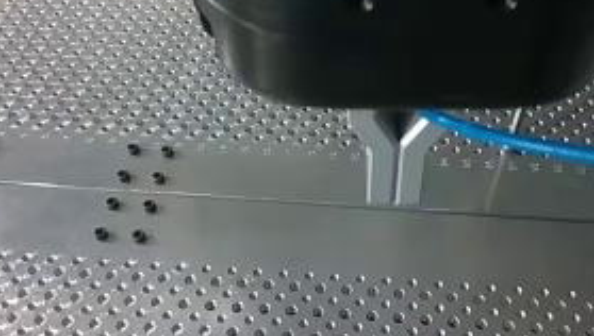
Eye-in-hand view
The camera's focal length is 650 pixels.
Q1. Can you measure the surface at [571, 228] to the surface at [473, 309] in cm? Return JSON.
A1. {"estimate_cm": 11.6}

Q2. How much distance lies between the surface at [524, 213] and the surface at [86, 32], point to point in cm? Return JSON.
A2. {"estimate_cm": 47.9}

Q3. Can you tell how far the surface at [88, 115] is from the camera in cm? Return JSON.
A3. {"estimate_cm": 61.9}

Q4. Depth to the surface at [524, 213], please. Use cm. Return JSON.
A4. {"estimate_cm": 52.9}

